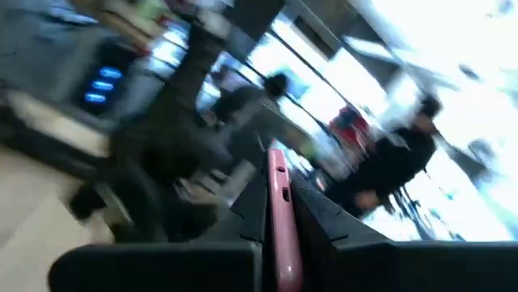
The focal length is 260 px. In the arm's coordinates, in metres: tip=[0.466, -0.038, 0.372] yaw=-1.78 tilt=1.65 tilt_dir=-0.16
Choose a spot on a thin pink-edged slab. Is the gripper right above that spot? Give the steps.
Thin pink-edged slab: at (281, 212)
Going straight down, the gripper lands: below the image
Error right in the image ~ -0.006 m
Error up in the image ~ -0.026 m (measured in the arm's xy plane; from this camera angle, the point appears above the landing spot)
Image right, in the arm's axes = (cos(yaw), sin(yaw)) = (cos(-1.78), sin(-1.78)) = (-0.208, -0.978)
Image up, in the arm's axes = (-sin(yaw), cos(yaw)) = (0.978, -0.208)
Move = error right * image right + error up * image up = -0.006 * (-0.208, -0.978) + (-0.026) * (0.978, -0.208) = (-0.024, 0.011) m
Target = tip + move = (0.466, -0.038) + (-0.024, 0.011) = (0.442, -0.027) m
Distance to move = sqrt((-0.024)**2 + 0.011**2) = 0.026 m
Lined up (within 0.02 m)? 0.026 >= 0.02, so no
